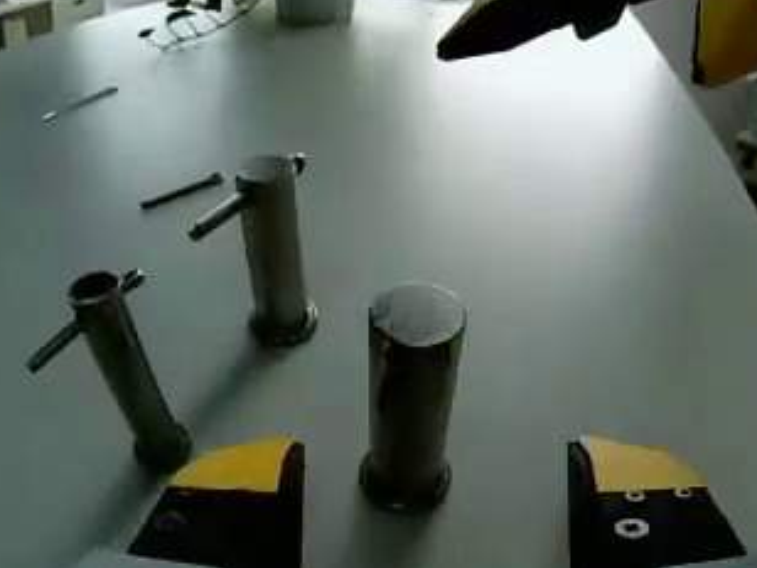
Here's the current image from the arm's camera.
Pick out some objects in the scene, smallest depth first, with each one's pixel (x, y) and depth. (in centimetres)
metal cylinder: [97, 303]; 9.7 cm
metal cylinder: [416, 330]; 9.7 cm
metal cylinder: [283, 313]; 17.5 cm

